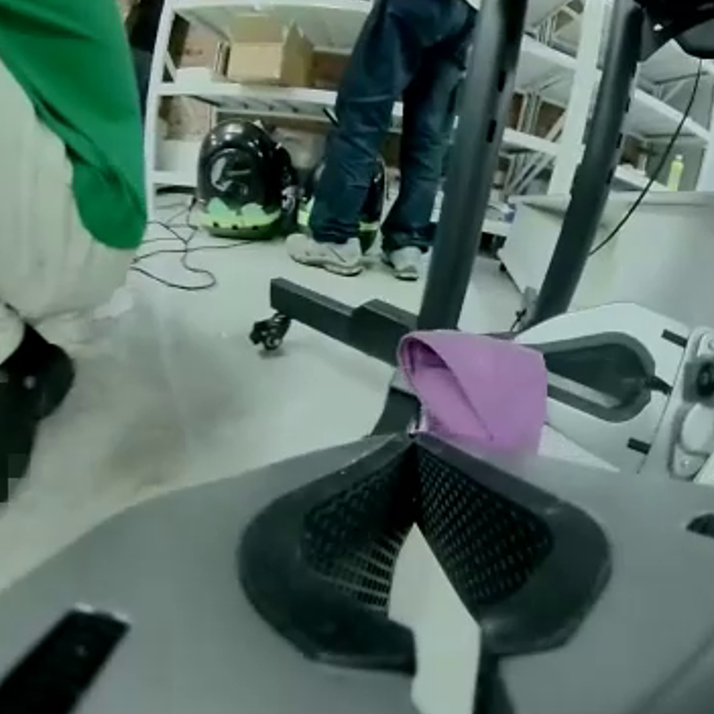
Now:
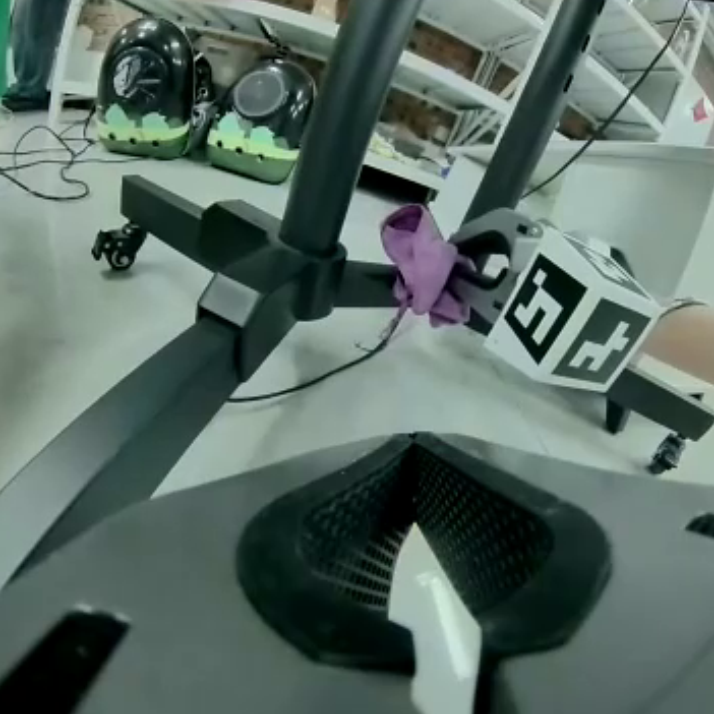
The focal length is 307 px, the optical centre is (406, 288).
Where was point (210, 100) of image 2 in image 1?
[294, 184]
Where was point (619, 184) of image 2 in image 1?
[670, 231]
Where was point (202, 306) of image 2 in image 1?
[394, 390]
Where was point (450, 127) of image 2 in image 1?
[505, 170]
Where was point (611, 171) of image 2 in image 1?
[663, 219]
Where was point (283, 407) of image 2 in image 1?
hidden
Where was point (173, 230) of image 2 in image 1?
[324, 323]
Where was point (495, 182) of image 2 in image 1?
[563, 263]
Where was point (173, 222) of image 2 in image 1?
[324, 317]
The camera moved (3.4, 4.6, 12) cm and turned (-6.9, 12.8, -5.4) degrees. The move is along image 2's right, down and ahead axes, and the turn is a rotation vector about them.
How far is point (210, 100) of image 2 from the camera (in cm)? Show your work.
Same point in image 1: (294, 184)
Lens distortion: too large to triangulate
Estimated depth ≈ 87.8 cm
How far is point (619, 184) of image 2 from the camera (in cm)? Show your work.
Same point in image 1: (670, 231)
Lens distortion: too large to triangulate
Estimated depth ≈ 44.9 cm
